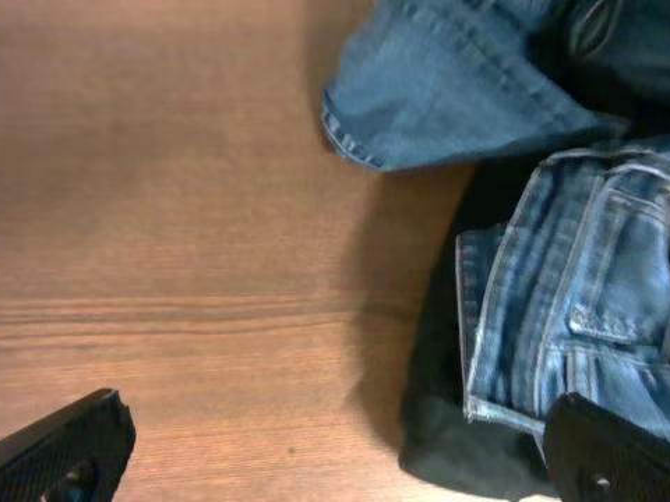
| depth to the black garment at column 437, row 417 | 27.7 cm. |
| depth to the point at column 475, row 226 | 35.9 cm. |
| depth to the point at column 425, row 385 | 28.9 cm. |
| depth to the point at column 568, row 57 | 37.3 cm. |
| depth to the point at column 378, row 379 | 34.5 cm. |
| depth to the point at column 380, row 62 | 32.5 cm. |
